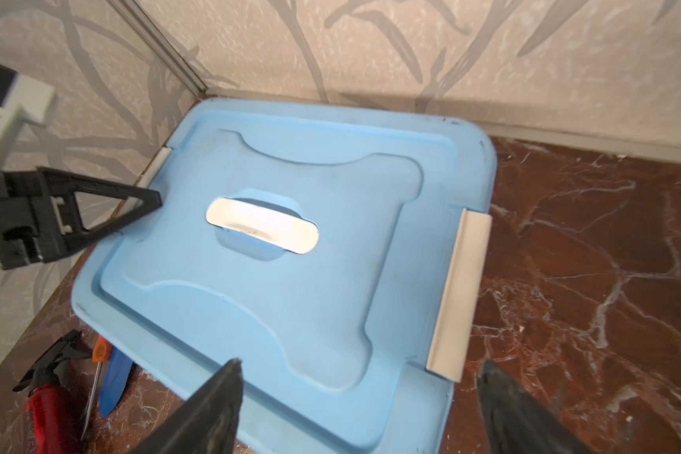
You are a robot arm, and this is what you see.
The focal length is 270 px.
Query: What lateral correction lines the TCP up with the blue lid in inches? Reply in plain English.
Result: Best guess: 5.1 inches left.
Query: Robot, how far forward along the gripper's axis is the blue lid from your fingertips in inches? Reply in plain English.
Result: 4.2 inches.
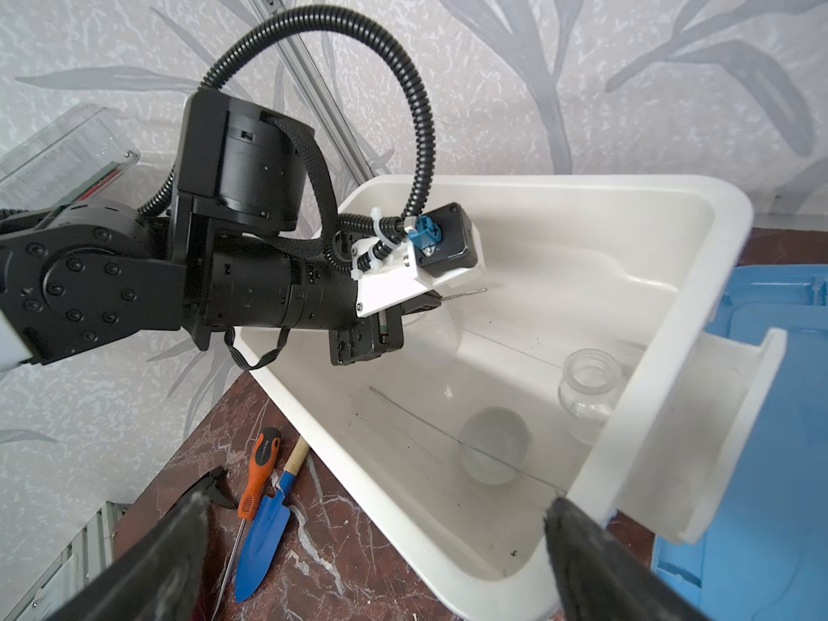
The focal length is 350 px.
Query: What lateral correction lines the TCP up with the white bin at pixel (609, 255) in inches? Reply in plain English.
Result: Best guess: 6.6 inches right.
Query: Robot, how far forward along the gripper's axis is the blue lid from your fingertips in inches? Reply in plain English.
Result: 2.3 inches.
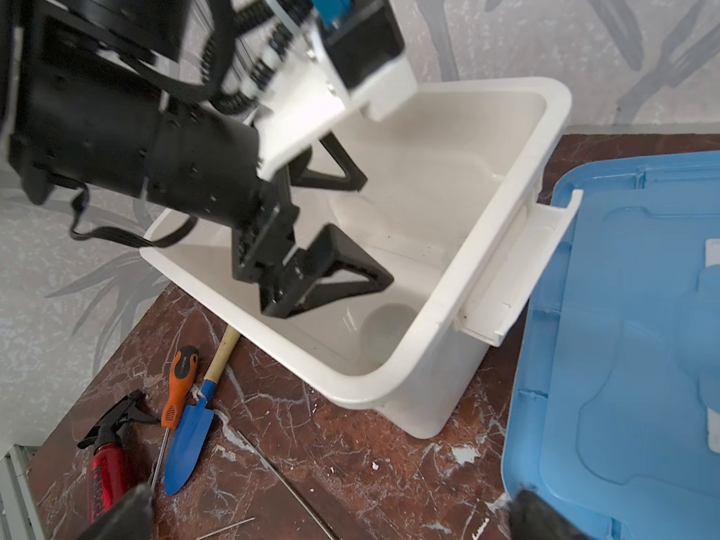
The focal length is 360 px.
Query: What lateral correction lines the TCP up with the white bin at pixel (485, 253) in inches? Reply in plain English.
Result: Best guess: 3.4 inches right.
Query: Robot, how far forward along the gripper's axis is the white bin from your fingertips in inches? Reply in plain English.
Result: 4.5 inches.
